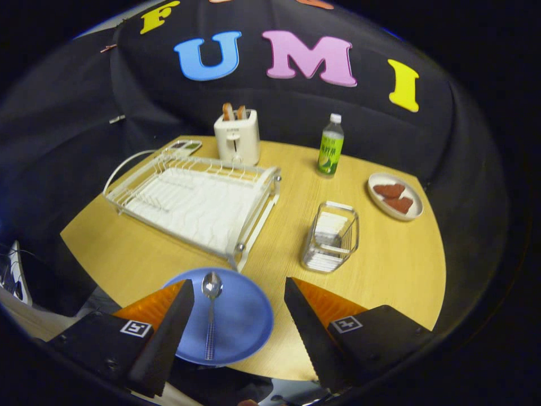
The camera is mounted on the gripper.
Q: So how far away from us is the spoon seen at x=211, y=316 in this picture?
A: Approx. 9.0 inches.
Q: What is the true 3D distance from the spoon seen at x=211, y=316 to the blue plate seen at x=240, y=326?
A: Approx. 2.1 inches.
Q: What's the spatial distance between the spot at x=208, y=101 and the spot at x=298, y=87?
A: Approx. 15.4 inches.
